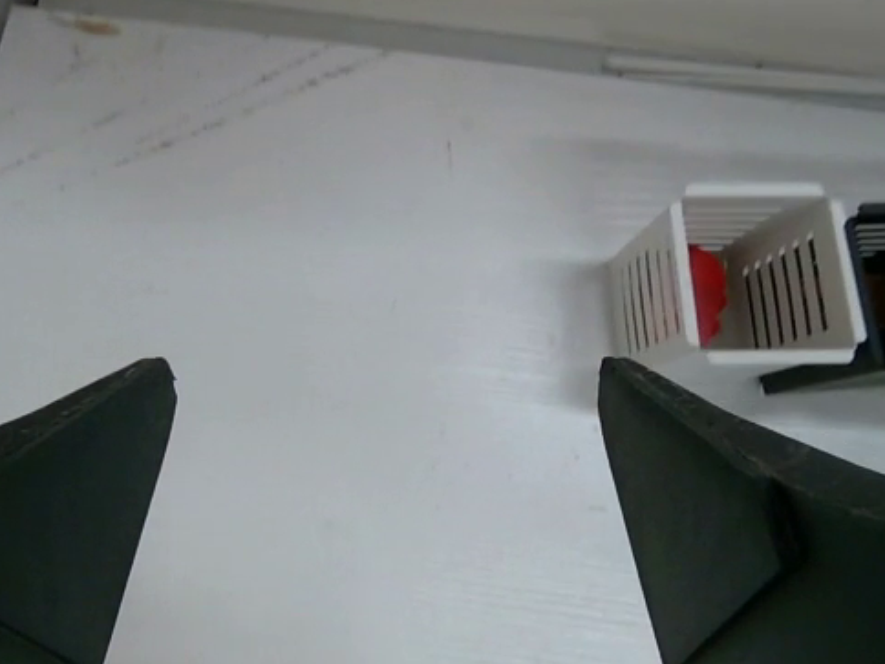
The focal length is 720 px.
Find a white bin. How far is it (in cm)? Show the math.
Position in the image: (776, 236)
Edges: (613, 289), (850, 269)
Size in pixels = sqrt((850 - 613)^2 + (289 - 269)^2) = 238 px
Real size: about 12.2 cm
Depth = focal length * real size / size in pixels = 720 * 12.2 / 238 = 36.9 cm
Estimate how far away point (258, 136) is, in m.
0.447
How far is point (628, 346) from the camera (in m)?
0.407
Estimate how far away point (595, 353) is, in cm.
42.4
